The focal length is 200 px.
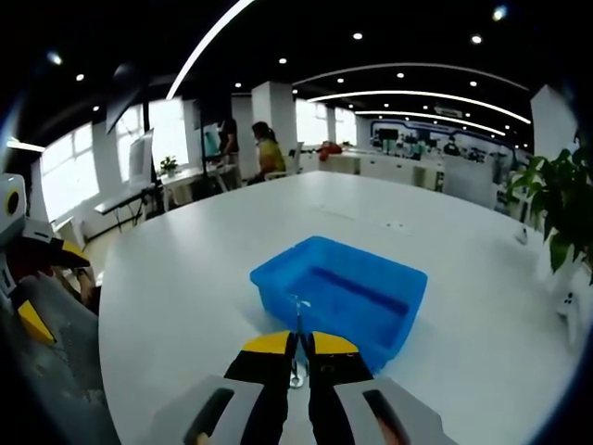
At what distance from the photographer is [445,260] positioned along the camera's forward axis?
0.286 m

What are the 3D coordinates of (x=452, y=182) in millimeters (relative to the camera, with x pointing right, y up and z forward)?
(1105, 389, 1051)

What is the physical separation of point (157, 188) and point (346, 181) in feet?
2.843

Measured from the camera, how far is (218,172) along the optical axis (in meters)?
1.987

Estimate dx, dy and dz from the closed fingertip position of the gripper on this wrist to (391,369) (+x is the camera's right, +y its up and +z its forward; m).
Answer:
(0.085, -0.067, 0.016)

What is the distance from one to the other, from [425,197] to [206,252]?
0.767 metres

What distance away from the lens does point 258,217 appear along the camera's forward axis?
50.4 centimetres

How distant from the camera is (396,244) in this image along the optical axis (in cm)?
34.9

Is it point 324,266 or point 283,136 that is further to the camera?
point 283,136

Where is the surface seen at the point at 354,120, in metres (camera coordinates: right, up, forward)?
(1.626, 3.406, 4.864)

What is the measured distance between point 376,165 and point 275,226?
231.0 centimetres

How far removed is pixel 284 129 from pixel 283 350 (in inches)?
160.77

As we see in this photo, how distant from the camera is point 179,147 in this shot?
3.483 m

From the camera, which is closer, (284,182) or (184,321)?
(184,321)

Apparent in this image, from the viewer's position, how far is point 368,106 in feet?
14.676

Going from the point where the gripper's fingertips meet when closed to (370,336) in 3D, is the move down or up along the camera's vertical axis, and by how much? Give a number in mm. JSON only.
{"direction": "down", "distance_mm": 45}

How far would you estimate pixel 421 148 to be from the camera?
12.198 ft

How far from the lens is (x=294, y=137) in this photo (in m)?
3.748

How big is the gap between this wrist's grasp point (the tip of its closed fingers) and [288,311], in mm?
69

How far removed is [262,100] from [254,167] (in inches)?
66.53

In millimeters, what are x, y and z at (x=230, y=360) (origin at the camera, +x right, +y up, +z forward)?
(-69, -125, 161)

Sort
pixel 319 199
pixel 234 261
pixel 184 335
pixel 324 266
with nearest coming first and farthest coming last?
1. pixel 184 335
2. pixel 324 266
3. pixel 234 261
4. pixel 319 199

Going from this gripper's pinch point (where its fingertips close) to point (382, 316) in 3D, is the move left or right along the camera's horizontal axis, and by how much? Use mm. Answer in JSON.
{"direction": "right", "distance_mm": 94}

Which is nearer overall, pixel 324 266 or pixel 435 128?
pixel 324 266

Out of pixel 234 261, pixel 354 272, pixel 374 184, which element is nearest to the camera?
pixel 354 272

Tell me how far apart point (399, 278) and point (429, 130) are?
18.108ft

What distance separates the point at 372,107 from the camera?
443.8 centimetres
